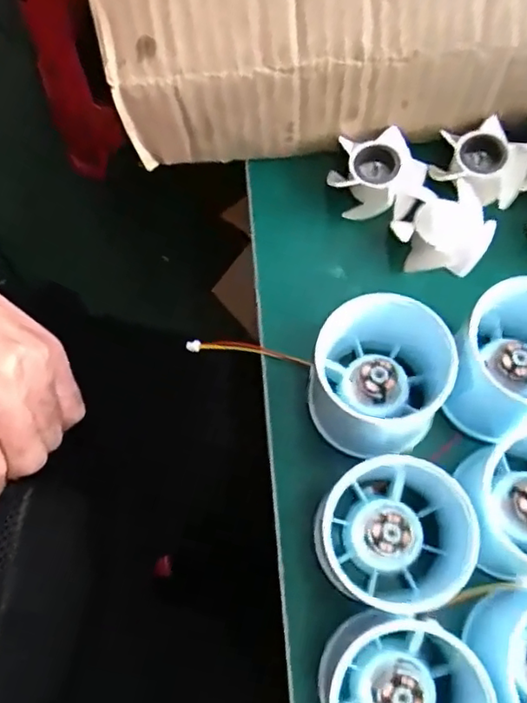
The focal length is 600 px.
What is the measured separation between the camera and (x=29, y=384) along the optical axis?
0.311 metres

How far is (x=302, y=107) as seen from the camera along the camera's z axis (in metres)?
0.283

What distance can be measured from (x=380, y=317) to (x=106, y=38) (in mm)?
157

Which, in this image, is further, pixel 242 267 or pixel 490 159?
pixel 242 267

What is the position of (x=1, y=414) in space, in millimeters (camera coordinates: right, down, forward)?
(-129, 32, 301)

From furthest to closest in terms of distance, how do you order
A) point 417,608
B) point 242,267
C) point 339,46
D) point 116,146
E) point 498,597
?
point 116,146, point 242,267, point 339,46, point 498,597, point 417,608

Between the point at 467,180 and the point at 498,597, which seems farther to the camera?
the point at 467,180

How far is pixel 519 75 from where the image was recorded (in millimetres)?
272

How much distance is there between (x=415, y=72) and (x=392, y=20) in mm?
29

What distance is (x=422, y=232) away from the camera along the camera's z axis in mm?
281

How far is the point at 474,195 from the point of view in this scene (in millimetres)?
284

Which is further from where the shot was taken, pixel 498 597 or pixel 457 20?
pixel 457 20

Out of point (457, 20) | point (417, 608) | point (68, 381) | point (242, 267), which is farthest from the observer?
point (242, 267)

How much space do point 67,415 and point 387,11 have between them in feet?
0.824

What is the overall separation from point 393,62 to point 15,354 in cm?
22.0

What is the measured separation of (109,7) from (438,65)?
0.135 m

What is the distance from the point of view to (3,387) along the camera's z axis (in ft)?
0.970

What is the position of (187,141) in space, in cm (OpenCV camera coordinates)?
(-3.6, -10.0, 29.7)

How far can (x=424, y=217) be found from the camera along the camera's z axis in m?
0.285

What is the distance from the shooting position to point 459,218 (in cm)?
28.2

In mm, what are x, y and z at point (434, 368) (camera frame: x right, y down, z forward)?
(71, 8, 248)

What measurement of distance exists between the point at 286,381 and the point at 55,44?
3.533ft

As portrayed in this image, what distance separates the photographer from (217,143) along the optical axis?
11.76 inches
